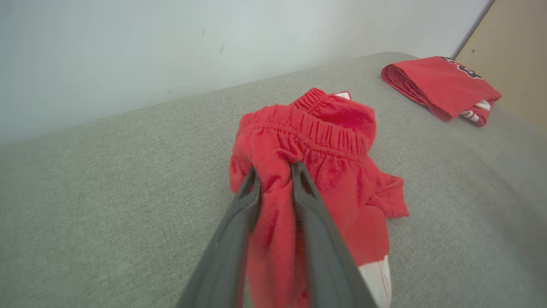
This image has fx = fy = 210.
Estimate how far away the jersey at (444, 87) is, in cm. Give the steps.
Actual span ≈ 16.3 cm
Endpoints: (401, 61), (489, 114)
Span in the image = √((489 − 401)² + (114 − 61)²) = 103 px
Depth = focal length × actual span ÷ span in the image = 210 × 16.3 ÷ 103 = 33.2 cm
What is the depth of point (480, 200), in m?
0.248
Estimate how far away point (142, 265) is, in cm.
15.0
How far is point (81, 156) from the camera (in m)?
0.211
